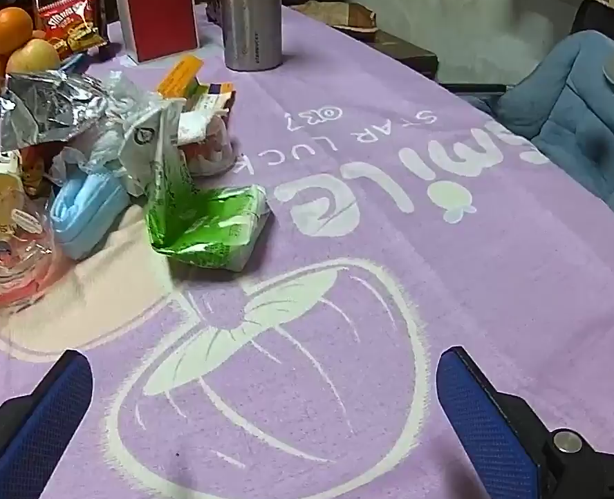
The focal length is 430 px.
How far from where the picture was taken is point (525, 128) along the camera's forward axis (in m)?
0.85

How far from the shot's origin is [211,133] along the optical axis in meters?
0.29

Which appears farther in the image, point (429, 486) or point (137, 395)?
point (137, 395)

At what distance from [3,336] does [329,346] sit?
17.8 centimetres

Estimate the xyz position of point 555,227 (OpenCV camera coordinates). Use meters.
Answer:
(0.171, -0.013, 0.256)

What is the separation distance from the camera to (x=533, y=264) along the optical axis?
9.28 inches

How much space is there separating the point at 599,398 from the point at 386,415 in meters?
0.11

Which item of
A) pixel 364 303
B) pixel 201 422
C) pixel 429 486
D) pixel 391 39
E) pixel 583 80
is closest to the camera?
pixel 429 486

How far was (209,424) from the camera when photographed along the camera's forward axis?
6.60 inches

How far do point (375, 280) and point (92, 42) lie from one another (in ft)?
1.77

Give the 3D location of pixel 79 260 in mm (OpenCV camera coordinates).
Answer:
(-139, 7, 235)

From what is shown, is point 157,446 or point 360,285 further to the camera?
point 360,285

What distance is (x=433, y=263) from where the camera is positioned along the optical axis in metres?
0.24

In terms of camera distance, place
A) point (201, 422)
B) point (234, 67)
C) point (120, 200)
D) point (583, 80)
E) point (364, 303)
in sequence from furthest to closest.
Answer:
point (583, 80) → point (234, 67) → point (120, 200) → point (364, 303) → point (201, 422)

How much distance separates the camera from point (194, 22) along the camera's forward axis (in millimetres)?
515

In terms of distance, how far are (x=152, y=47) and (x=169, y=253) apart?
1.382ft

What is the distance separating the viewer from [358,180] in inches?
11.71

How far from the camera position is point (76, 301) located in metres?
0.21

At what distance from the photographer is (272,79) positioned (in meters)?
0.44

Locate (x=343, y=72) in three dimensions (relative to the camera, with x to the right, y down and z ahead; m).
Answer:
(0.045, -0.199, 0.451)

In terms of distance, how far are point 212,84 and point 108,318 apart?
295 mm

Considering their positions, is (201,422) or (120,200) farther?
(120,200)

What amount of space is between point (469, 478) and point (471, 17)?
134.4cm
